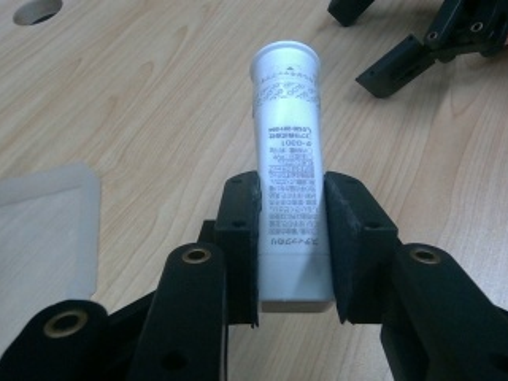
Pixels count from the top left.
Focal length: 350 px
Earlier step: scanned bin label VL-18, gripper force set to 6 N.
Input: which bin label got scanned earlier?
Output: VL-18
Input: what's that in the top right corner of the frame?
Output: black robot gripper fingers
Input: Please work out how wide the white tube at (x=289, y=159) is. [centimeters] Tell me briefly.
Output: Something like 1.9 cm.
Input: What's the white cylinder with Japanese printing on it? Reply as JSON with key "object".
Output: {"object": "glue stick"}
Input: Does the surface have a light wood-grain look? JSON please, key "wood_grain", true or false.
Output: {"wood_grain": true}
